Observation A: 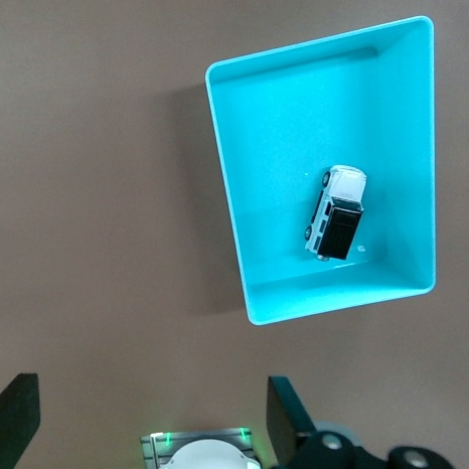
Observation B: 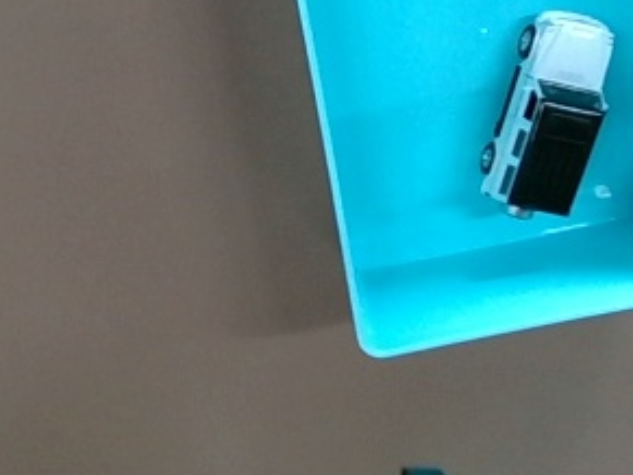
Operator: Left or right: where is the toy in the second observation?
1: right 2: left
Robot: 1
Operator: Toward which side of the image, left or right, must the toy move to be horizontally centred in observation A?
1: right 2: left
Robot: 2
